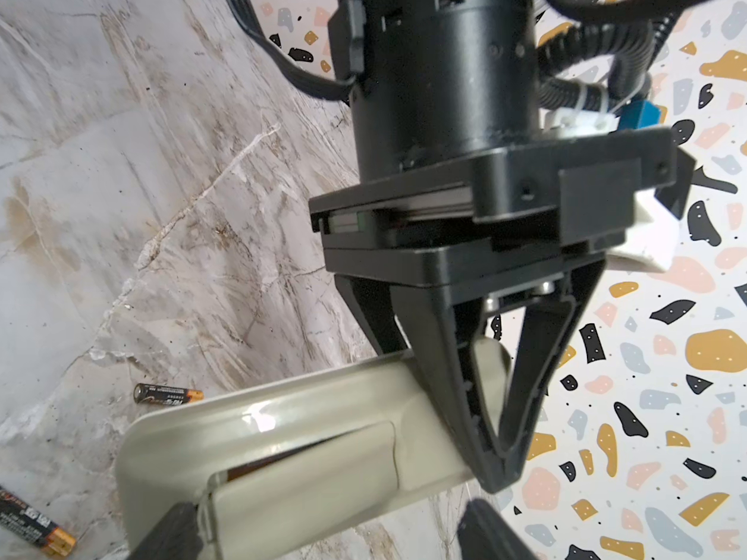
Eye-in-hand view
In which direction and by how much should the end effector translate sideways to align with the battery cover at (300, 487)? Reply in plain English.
Maybe 0.3 in left.
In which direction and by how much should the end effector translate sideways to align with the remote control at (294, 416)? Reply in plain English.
Maybe 0.4 in left.
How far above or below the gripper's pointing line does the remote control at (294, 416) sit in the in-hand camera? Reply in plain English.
Target offset 0.2 in up.
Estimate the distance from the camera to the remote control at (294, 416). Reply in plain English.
Somewhere near 4.6 in.
